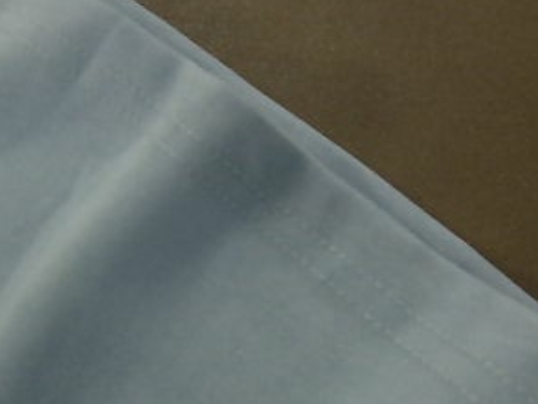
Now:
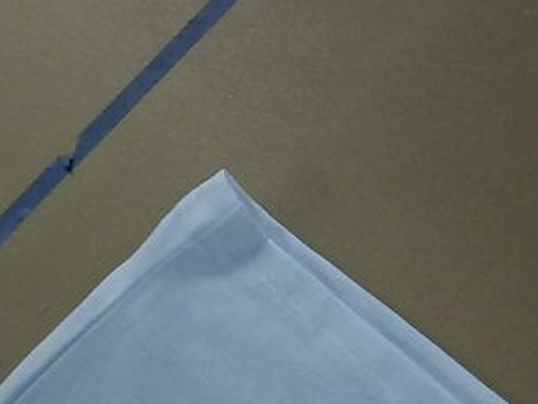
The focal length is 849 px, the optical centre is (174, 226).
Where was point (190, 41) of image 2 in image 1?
out of view
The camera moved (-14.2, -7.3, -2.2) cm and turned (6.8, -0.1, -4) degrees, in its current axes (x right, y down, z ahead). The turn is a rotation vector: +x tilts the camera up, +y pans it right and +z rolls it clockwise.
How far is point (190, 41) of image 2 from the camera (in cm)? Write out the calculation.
Same point in image 1: out of view, so can't triangulate
Depth by eye ≈ 35.0 cm
